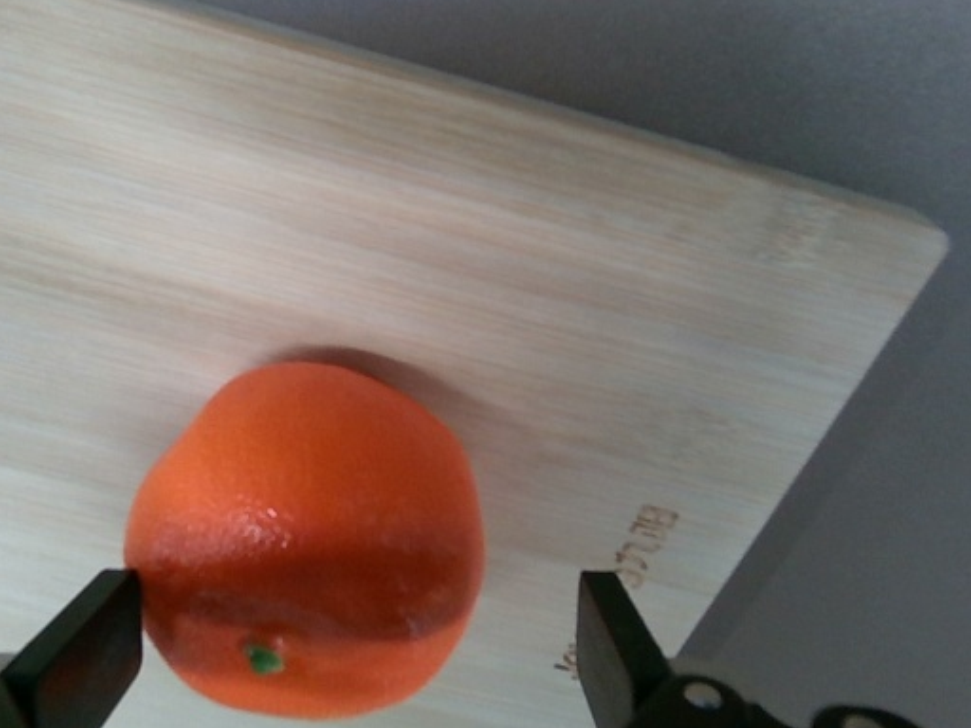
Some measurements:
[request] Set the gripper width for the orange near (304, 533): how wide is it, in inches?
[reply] 2.8 in
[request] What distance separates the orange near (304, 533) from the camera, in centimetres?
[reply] The camera is 13.3 cm from the orange near (304, 533).
